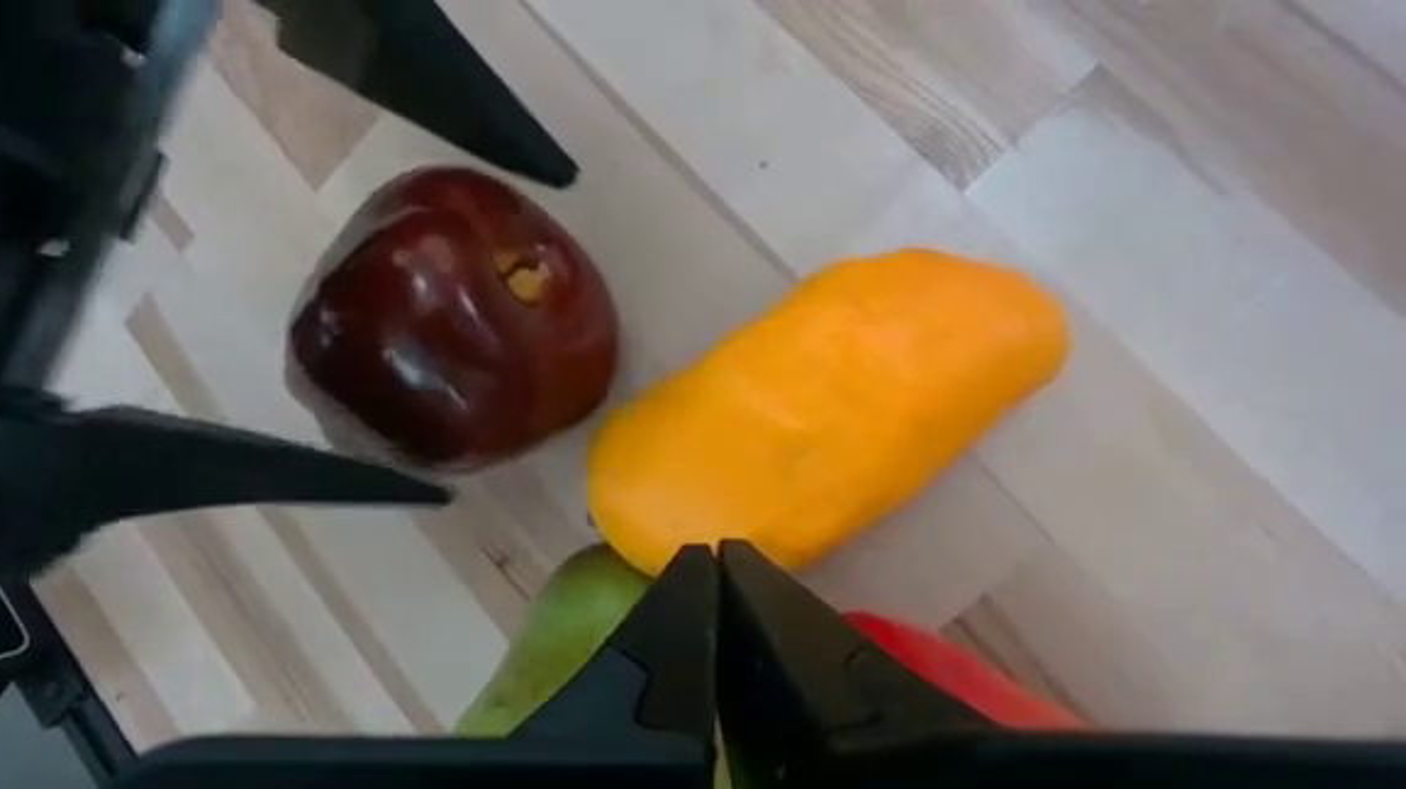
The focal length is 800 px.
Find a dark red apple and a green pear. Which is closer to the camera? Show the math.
Dark red apple: pixel (456, 325), depth ≈ 17.2 cm
Green pear: pixel (595, 585), depth ≈ 19.3 cm
Compare the depths: 17.2 < 19.3
Answer: dark red apple
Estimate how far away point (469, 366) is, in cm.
17.4
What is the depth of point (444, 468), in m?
0.189
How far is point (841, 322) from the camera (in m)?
0.166
